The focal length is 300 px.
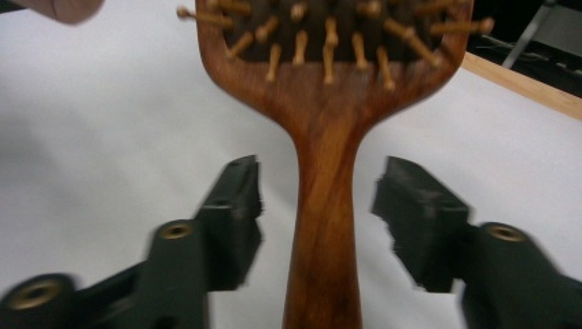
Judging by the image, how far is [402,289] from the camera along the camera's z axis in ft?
0.599

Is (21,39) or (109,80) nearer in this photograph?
(109,80)

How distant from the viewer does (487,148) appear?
27.3 cm

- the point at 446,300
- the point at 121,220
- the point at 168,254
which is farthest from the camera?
the point at 121,220

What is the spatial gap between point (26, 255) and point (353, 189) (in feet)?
0.717

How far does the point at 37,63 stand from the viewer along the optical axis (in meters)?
0.312

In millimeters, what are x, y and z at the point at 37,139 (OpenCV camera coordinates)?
(-208, -21, 243)

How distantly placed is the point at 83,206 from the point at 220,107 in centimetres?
13.9

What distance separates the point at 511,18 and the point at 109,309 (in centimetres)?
182.5

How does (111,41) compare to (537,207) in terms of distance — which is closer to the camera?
(537,207)

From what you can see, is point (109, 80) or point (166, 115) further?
point (109, 80)

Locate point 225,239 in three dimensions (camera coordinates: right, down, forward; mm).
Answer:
(-16, 19, 74)

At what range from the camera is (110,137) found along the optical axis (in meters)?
0.250

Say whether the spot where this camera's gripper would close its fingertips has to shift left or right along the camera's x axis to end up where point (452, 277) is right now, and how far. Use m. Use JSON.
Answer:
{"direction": "right", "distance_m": 0.033}

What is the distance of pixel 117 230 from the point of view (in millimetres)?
195

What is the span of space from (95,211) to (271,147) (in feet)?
0.448

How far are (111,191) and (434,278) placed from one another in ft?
0.711

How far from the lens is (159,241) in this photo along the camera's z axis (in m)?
0.066

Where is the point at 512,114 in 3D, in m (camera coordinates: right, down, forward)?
(0.234, -0.052, 0.312)

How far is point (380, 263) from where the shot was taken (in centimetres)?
19.3

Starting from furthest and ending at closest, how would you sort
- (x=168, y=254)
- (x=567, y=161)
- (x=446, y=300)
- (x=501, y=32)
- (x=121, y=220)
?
(x=501, y=32)
(x=567, y=161)
(x=121, y=220)
(x=446, y=300)
(x=168, y=254)

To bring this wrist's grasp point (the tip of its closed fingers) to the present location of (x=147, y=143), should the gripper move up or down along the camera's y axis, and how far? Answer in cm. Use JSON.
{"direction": "up", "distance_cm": 2.4}

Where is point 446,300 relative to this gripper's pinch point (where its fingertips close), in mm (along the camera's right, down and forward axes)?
(86, 77, 67)

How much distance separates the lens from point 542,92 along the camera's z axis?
38.1cm

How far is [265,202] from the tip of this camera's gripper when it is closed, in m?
0.111

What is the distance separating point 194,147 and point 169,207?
0.196 feet

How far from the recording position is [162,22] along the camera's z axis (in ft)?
1.280
